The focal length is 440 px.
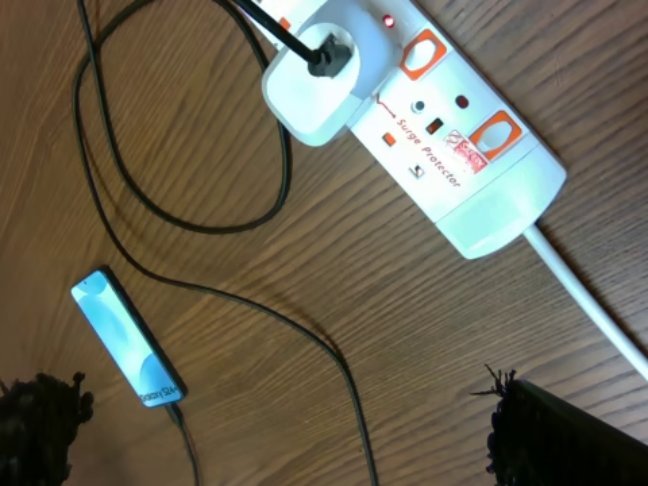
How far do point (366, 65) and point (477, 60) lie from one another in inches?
2.78

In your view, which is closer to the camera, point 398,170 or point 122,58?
point 398,170

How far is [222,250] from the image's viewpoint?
0.352 metres

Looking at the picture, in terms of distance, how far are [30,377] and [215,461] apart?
12.78 inches

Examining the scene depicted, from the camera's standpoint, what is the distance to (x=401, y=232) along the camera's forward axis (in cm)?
28.6

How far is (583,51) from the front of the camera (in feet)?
0.702

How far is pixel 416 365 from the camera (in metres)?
0.319

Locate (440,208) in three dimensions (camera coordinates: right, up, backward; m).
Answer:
(0.063, 0.019, -0.242)

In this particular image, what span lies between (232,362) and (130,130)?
0.726 ft

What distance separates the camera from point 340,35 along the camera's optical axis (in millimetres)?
197

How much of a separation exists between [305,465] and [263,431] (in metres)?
0.049

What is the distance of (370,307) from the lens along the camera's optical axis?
1.036ft

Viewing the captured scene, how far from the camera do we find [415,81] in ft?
0.734

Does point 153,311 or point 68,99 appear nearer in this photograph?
point 68,99

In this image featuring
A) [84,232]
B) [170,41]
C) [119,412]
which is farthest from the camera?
[119,412]

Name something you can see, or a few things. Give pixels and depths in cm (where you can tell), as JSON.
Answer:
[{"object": "white socket", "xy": [463, 155], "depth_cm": 22.7}, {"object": "phone", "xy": [126, 339], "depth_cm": 43.8}, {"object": "charger", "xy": [324, 56], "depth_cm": 20.2}, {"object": "small red light", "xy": [389, 20]}]

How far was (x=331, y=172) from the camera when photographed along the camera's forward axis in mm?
289

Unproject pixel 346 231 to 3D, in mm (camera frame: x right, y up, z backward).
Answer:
(15, 8, -301)
